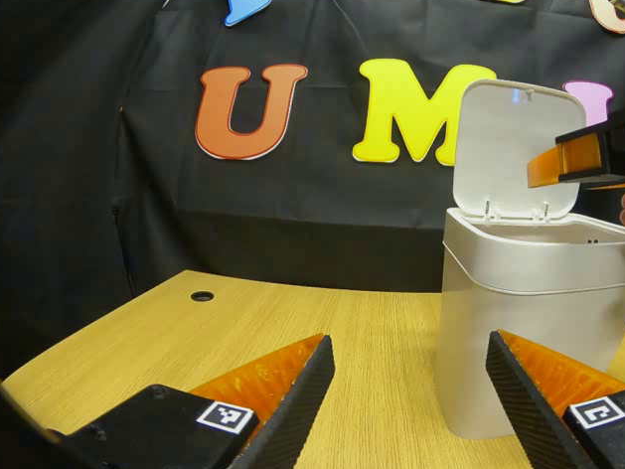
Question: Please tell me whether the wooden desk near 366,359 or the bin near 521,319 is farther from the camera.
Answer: the wooden desk

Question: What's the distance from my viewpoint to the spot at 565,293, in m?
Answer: ~0.167 m

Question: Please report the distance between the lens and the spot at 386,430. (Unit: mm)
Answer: ~289 mm

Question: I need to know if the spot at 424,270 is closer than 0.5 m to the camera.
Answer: no

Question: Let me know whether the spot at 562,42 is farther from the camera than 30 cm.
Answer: yes

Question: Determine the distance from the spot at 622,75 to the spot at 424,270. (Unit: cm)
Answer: ~83.4 cm

